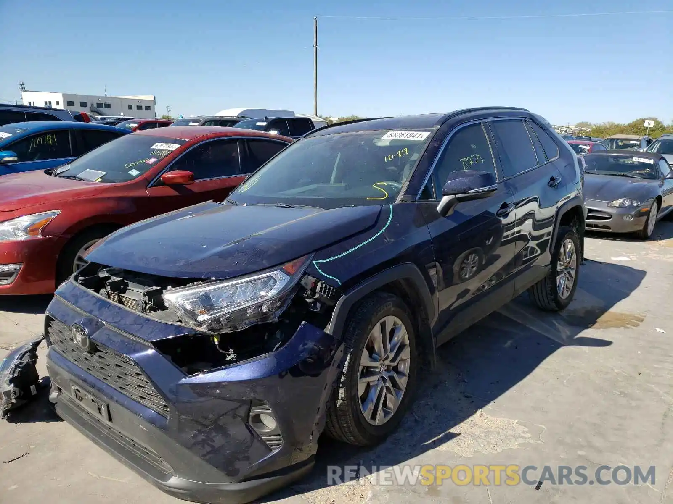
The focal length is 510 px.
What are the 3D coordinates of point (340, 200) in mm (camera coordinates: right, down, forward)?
(27, -315, 3094)

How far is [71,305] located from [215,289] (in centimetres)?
90

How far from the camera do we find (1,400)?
2.93 m

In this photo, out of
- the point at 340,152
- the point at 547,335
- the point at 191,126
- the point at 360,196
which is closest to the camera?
the point at 360,196

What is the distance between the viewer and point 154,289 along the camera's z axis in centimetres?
236

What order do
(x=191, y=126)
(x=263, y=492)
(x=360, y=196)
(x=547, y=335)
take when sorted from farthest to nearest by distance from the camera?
1. (x=191, y=126)
2. (x=547, y=335)
3. (x=360, y=196)
4. (x=263, y=492)

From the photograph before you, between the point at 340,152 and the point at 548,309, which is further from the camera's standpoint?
the point at 548,309

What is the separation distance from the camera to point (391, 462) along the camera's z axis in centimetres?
264

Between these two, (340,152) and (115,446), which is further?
(340,152)

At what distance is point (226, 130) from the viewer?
20.0ft

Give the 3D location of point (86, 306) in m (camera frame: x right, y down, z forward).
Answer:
(-1.23, 0.27, 2.49)

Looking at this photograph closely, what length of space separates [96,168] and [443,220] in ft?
13.1

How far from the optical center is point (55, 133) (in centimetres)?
704

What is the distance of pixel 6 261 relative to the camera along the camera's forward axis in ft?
13.9

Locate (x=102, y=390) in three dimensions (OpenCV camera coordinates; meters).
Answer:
(-1.07, 0.63, 2.31)

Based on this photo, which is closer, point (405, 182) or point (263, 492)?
point (263, 492)

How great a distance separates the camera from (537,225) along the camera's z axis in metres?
4.14

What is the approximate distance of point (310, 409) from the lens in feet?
7.32

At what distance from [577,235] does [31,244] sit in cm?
502

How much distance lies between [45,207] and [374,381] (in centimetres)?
344

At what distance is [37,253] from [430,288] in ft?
11.0

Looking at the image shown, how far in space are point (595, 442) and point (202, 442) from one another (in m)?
2.19

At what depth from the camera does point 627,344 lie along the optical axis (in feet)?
14.0
